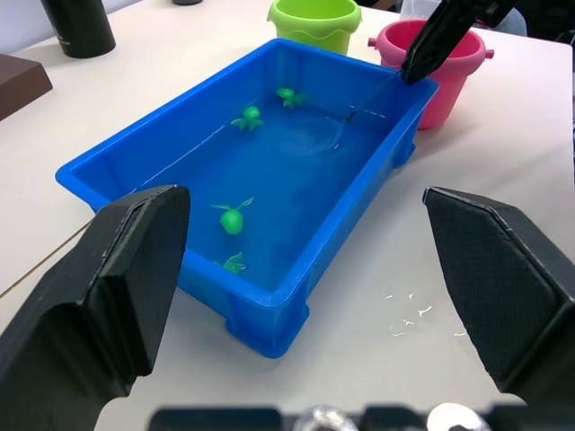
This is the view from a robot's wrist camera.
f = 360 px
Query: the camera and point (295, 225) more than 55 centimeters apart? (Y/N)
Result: N
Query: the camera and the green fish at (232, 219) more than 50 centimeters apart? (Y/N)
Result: N
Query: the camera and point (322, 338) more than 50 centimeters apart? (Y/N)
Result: N
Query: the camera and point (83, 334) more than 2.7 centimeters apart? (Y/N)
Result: Y
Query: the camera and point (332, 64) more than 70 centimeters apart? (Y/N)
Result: N
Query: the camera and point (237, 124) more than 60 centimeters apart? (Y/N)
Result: N
